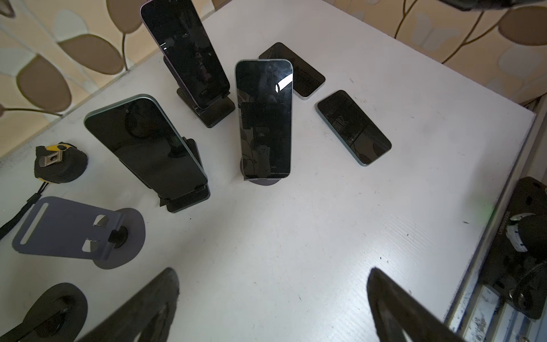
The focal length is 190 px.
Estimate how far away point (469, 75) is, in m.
0.459
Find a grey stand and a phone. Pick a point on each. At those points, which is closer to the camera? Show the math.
Grey stand: pixel (59, 226), depth ≈ 22.0 cm
Phone: pixel (365, 141), depth ≈ 34.8 cm
Depths: 22.0 < 34.8
Answer: grey stand
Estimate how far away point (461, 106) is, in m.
0.381
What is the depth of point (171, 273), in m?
0.091
